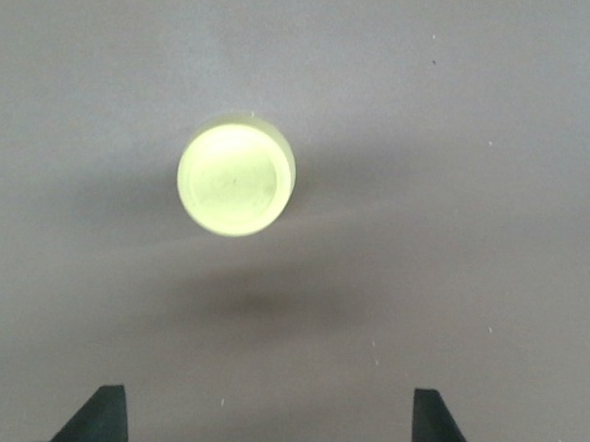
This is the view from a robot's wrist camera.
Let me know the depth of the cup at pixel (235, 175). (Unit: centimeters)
24.2 centimetres
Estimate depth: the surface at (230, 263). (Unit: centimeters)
33.5 centimetres
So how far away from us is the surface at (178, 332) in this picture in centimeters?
33.9 centimetres
